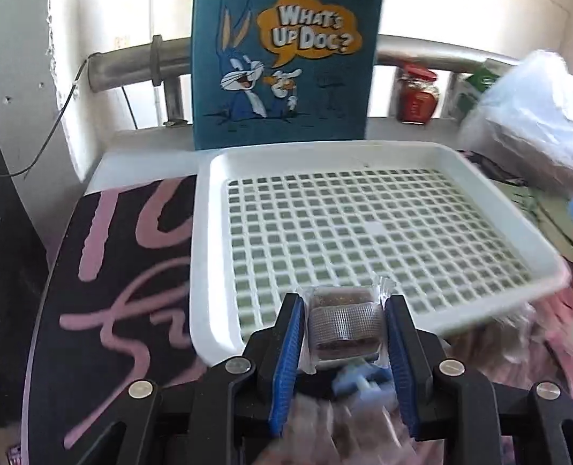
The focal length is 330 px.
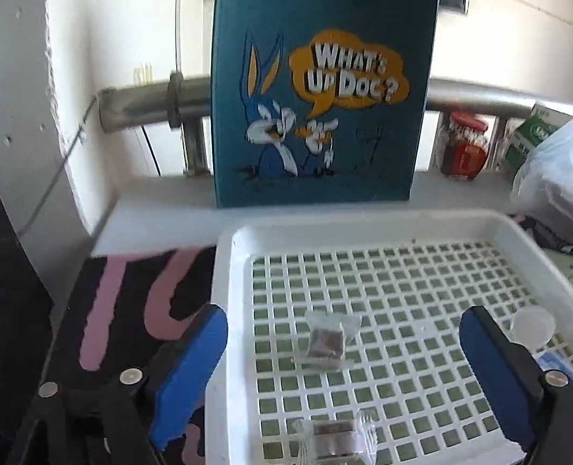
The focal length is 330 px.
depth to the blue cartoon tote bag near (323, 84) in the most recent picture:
14 inches
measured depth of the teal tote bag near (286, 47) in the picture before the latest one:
15 inches
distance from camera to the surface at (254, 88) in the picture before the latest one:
16 inches
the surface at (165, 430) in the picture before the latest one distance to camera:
3 inches
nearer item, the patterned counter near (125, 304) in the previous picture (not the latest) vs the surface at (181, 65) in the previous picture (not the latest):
the patterned counter near (125, 304) in the previous picture (not the latest)
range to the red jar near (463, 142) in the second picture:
17 inches
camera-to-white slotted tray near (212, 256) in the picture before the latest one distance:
9 inches
